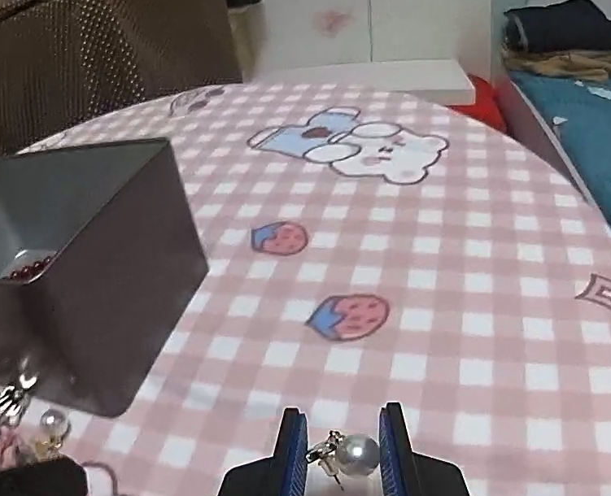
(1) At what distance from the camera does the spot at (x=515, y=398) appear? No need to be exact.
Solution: Roughly 0.16 m.
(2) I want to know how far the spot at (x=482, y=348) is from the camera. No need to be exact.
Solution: Roughly 0.18 m.
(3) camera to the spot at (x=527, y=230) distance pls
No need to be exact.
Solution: Roughly 0.23 m.
